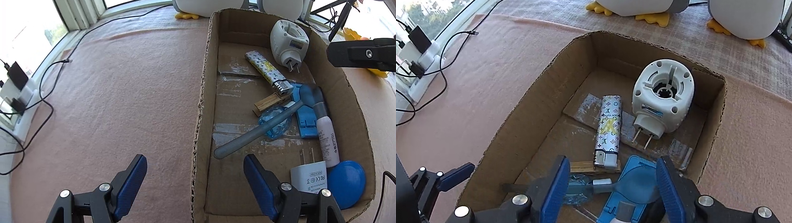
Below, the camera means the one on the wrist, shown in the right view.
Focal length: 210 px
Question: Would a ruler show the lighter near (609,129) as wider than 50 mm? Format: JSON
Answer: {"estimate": false}

